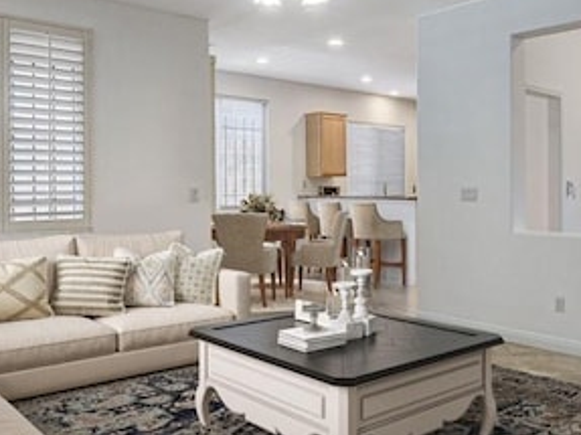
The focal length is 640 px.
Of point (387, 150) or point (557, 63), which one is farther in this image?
point (387, 150)

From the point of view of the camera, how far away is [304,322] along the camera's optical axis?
2.92m

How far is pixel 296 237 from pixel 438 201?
2.30m

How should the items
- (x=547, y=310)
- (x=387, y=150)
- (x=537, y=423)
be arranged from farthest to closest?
1. (x=387, y=150)
2. (x=547, y=310)
3. (x=537, y=423)

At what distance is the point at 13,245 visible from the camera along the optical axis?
403 cm

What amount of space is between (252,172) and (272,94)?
1.13m

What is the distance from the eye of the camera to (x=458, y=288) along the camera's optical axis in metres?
5.09

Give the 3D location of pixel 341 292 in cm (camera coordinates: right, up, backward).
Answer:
(24, -35, -302)

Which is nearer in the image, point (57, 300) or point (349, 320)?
point (349, 320)

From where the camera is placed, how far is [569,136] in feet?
19.6

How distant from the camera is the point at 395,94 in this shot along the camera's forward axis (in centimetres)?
1021

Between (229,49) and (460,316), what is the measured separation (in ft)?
12.1

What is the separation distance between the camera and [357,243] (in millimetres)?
7625

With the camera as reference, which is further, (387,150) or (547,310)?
(387,150)

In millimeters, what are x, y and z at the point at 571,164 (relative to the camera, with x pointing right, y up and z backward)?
(2742, 517, -6061)

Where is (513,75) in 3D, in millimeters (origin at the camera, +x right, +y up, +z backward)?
(1678, 1068, -4673)

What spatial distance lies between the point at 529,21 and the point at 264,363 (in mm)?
3302

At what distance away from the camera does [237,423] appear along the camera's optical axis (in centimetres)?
315

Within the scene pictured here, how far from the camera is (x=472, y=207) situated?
16.2ft

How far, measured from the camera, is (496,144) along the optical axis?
4756mm

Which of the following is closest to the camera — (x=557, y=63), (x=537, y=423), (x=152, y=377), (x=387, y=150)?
(x=537, y=423)

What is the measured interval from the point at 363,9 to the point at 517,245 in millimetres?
2240

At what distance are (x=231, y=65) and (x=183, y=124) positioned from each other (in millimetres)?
2592
